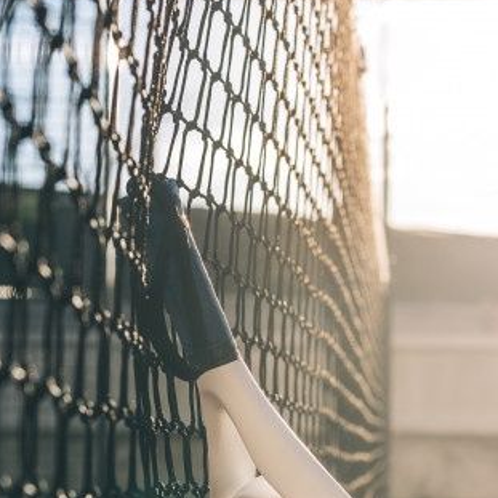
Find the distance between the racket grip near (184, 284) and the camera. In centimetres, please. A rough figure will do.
roughly 131 cm

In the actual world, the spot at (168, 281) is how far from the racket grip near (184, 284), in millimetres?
roughly 9 mm

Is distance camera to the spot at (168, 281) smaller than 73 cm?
no

